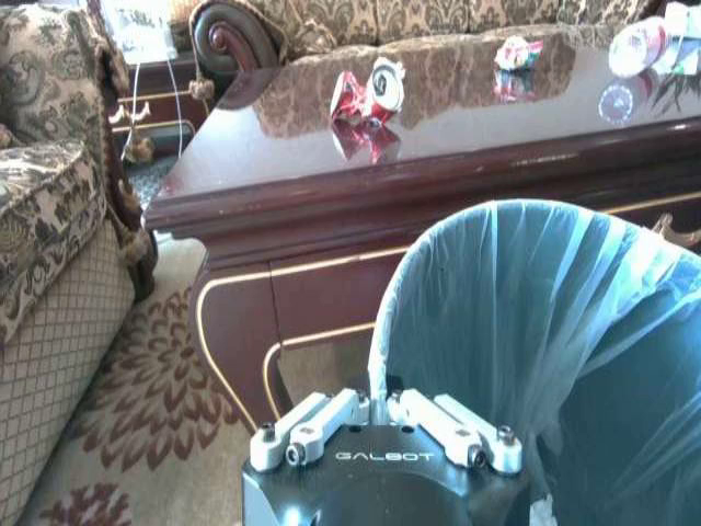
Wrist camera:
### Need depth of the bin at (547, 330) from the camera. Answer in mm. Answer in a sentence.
The distance from the camera to the bin at (547, 330) is 244 millimeters.

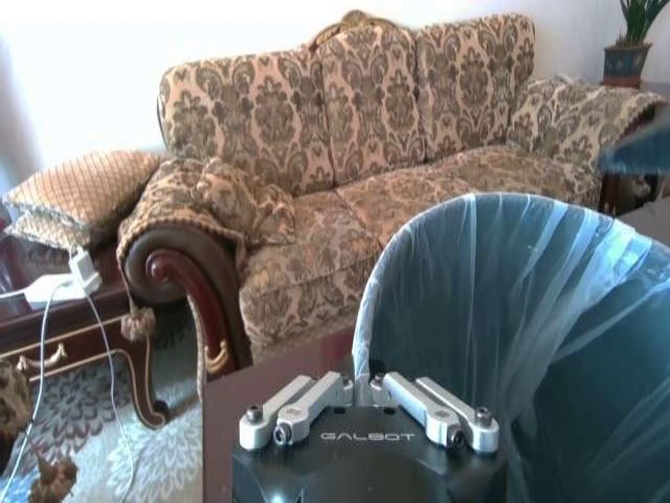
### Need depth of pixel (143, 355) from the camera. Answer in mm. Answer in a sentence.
The distance from the camera to pixel (143, 355) is 1252 millimeters.

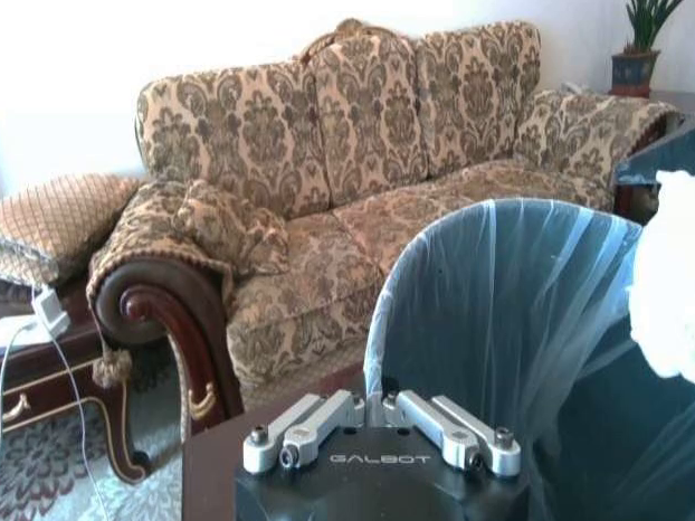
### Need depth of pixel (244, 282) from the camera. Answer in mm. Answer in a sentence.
The distance from the camera to pixel (244, 282) is 1282 millimeters.

